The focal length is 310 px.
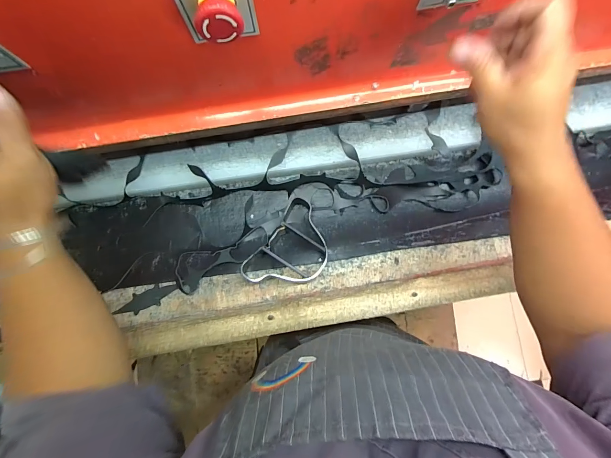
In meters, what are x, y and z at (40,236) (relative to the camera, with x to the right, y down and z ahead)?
(-0.226, 0.006, 0.265)

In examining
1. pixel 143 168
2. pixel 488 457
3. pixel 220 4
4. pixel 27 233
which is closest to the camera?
pixel 488 457

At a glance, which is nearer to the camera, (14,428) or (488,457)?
(488,457)

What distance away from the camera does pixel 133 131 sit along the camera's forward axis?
0.403 m

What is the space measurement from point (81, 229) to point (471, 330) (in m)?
1.477

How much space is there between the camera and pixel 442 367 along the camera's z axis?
251 millimetres

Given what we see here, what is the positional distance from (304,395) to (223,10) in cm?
30.2

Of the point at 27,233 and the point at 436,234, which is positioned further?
the point at 436,234

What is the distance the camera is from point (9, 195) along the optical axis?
0.245m

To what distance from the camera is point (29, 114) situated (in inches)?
12.79

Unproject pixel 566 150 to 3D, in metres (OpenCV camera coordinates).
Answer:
(0.226, -0.068, 0.269)

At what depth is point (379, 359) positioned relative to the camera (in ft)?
0.904

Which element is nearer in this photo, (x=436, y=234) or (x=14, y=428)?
(x=14, y=428)

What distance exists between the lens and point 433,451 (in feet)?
0.661

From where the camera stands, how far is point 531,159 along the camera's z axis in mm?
263

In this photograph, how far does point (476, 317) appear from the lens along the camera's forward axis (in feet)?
4.481

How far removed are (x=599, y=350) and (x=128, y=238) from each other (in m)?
0.571

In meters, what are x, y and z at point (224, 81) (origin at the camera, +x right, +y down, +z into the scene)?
(-0.127, -0.230, 0.486)

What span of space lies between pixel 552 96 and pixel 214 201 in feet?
1.396

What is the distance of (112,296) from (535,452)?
50.1 cm

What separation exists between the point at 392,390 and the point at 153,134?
1.368ft

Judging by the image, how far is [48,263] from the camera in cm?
27.0

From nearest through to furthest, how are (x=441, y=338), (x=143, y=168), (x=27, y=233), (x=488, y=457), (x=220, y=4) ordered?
(x=488, y=457)
(x=220, y=4)
(x=27, y=233)
(x=143, y=168)
(x=441, y=338)
